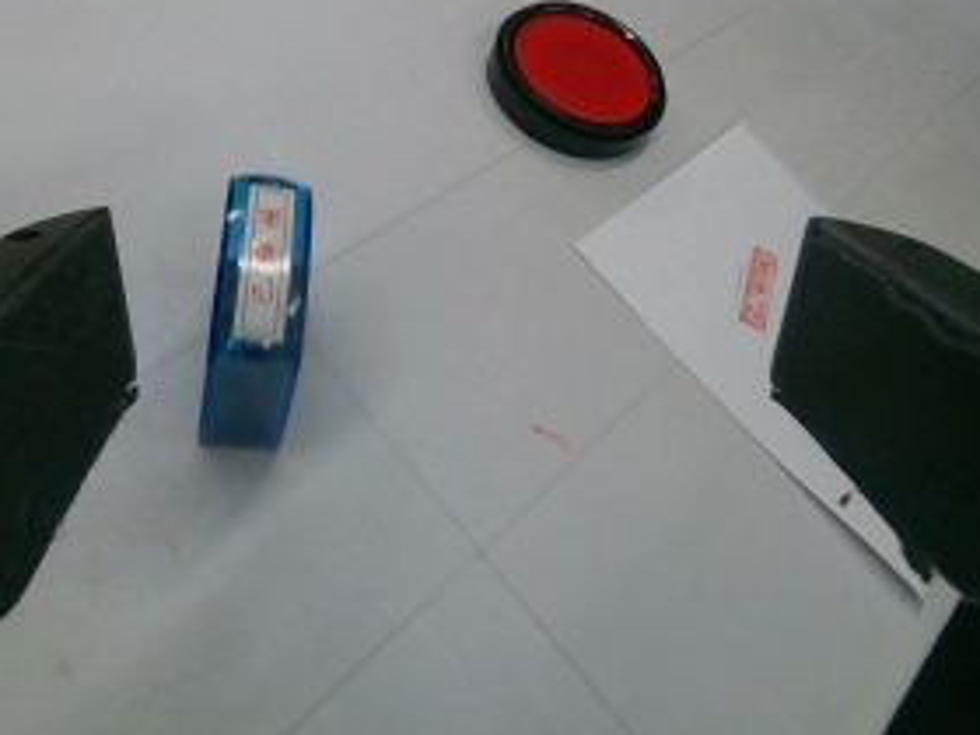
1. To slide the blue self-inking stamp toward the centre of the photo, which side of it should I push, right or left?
left
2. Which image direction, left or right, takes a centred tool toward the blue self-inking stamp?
left
